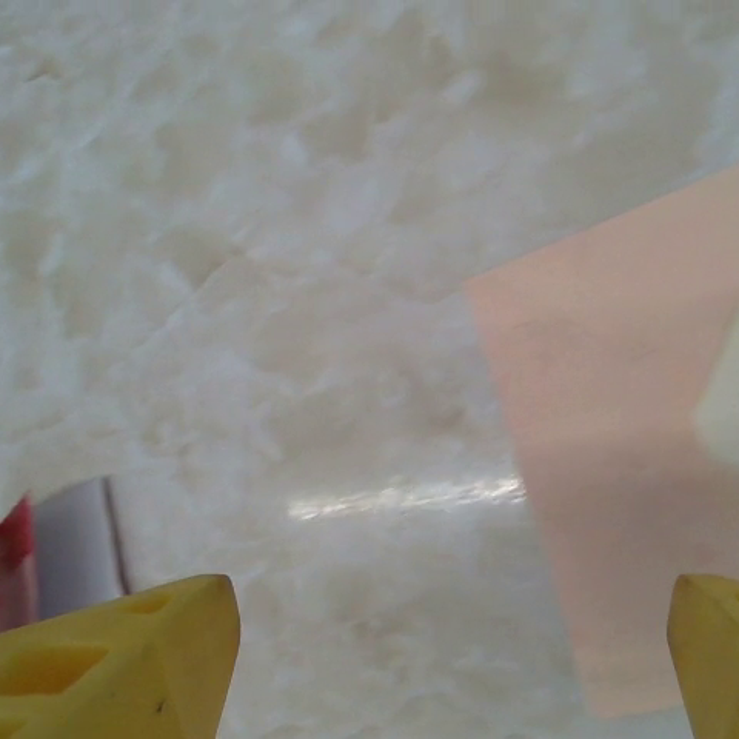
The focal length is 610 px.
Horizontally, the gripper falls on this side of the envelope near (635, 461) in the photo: left
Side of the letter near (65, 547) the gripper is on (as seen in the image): right
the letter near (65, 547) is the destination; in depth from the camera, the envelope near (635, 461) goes farther
